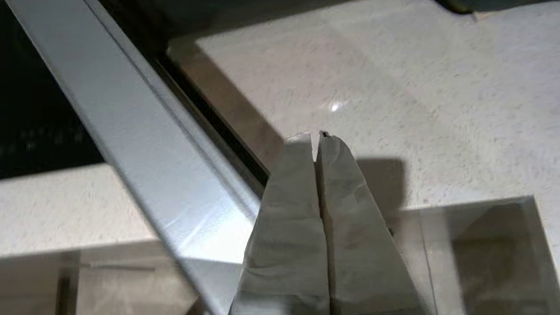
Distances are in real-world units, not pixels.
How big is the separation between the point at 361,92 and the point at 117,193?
0.31m

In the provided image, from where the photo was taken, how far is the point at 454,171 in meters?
0.37

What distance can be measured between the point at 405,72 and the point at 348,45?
7.3 cm

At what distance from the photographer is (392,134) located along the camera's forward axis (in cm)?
39.9

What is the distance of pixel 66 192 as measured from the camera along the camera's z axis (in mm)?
470

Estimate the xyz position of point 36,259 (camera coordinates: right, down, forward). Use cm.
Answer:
(-31.6, 13.3, 47.6)

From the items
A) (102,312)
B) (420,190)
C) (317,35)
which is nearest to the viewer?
(420,190)

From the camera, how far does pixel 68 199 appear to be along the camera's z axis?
1.529 ft

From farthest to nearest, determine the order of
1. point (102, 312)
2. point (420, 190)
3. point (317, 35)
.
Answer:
point (102, 312) > point (317, 35) > point (420, 190)

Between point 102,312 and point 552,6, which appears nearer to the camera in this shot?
point 552,6

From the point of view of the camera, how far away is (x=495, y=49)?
0.40 meters

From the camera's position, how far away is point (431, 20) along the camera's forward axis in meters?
0.43

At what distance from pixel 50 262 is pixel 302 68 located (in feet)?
1.38

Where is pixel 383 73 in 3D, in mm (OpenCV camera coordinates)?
(116, -94, 423)

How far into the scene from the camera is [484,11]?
0.41 metres

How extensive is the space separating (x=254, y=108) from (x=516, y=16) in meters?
0.30

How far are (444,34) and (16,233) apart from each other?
574mm

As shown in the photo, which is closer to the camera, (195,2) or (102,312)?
(195,2)

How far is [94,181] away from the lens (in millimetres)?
465

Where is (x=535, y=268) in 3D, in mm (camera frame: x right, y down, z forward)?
(232, 101, 335)

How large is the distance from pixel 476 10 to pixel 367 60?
12.5 centimetres

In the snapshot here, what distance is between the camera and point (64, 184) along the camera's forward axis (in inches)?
18.69

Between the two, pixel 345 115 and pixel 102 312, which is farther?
pixel 102 312
